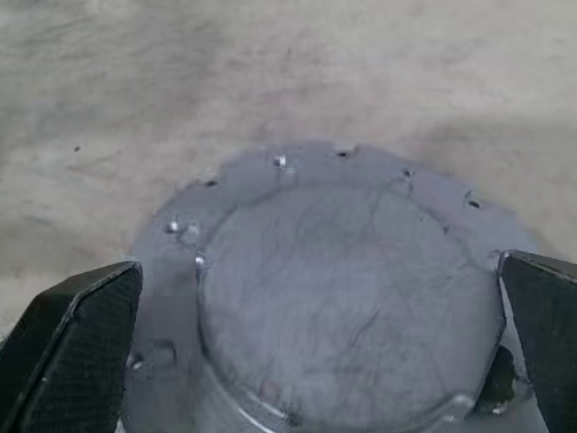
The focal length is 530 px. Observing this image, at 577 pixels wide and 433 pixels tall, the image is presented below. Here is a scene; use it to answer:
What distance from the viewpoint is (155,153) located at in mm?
174

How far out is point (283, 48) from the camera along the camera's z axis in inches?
7.66

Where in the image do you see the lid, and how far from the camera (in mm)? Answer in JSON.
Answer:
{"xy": [343, 312], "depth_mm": 99}

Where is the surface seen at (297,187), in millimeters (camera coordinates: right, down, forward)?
(2, -6, 117)

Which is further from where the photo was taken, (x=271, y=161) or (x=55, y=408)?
(x=271, y=161)

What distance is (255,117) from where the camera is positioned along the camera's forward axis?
17.8 cm

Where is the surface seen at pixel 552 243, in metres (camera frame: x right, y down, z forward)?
(0.072, 0.007, 0.144)

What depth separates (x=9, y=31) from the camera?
0.21 metres

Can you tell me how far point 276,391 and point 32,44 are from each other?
18.5cm

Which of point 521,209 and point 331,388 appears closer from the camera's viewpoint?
point 331,388

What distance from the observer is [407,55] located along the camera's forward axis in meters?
0.19

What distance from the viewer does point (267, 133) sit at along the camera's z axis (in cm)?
17.4

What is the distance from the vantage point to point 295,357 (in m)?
0.09

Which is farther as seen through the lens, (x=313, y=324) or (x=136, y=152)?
(x=136, y=152)

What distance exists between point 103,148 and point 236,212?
0.276 ft

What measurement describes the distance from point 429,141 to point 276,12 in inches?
3.30

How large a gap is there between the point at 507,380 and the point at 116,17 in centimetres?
19.5

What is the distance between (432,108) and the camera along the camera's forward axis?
0.17 metres
